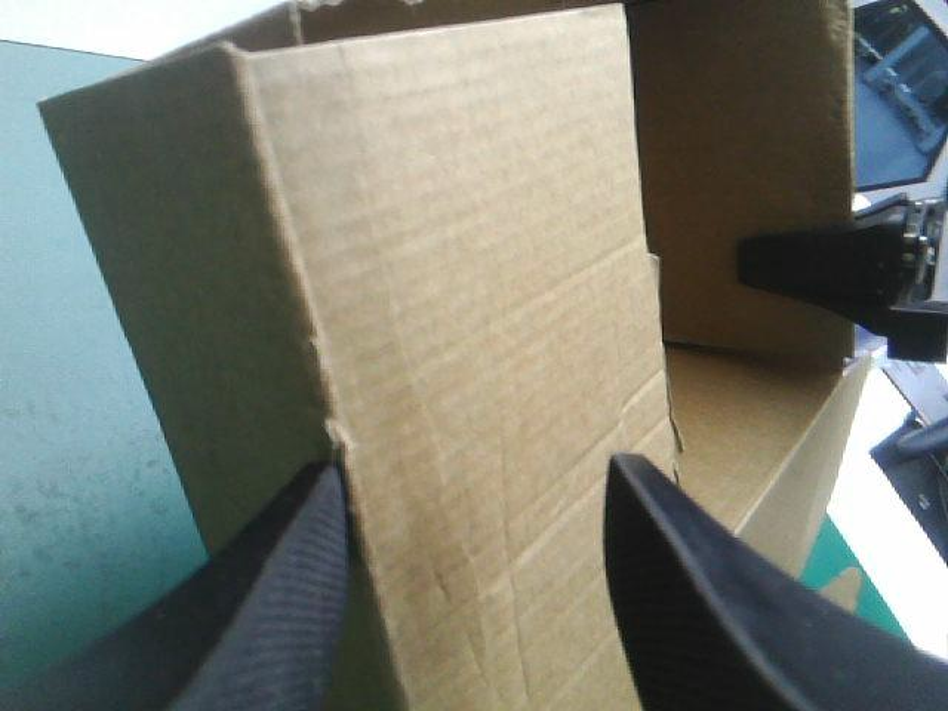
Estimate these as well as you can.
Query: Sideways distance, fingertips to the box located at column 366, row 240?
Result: left: 0.018 meters
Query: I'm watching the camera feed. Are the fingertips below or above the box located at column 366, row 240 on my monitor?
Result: below
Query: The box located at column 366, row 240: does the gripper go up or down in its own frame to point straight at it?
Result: up
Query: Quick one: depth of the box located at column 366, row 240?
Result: ~0.119 meters
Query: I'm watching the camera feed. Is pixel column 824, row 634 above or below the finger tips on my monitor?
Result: below
